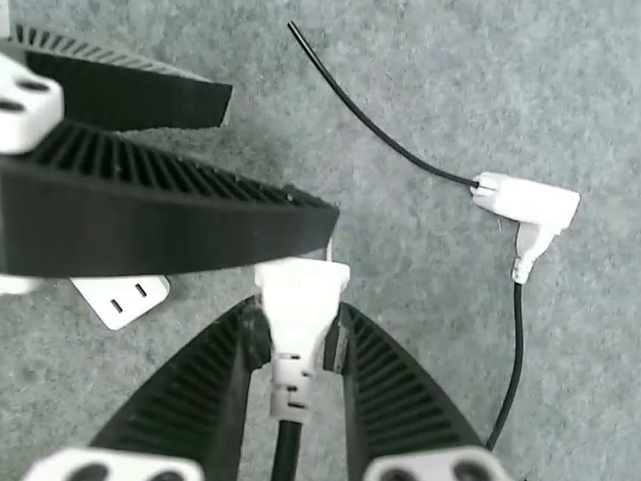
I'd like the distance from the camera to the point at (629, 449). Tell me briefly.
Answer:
The point at (629, 449) sits 31.9 cm from the camera.
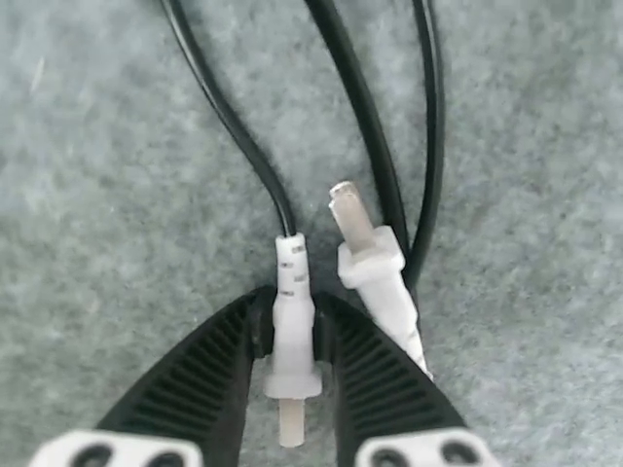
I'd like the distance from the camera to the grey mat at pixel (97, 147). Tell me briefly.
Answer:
The grey mat at pixel (97, 147) sits 9.8 cm from the camera.
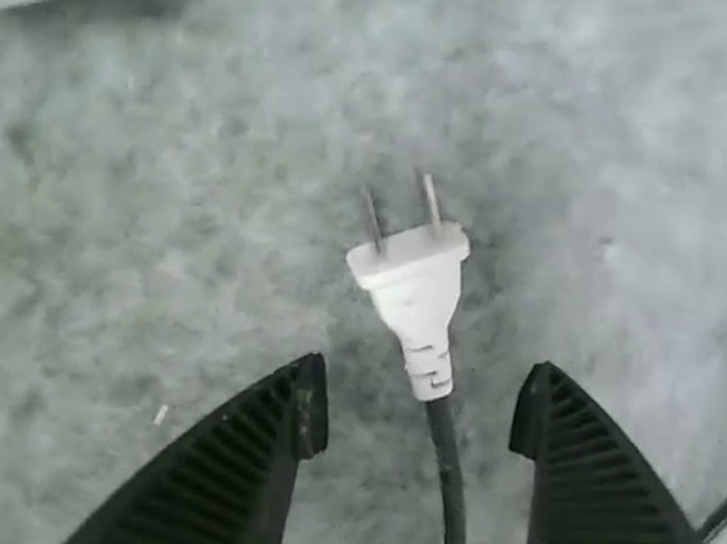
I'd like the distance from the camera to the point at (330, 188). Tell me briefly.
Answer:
The point at (330, 188) sits 13.0 cm from the camera.
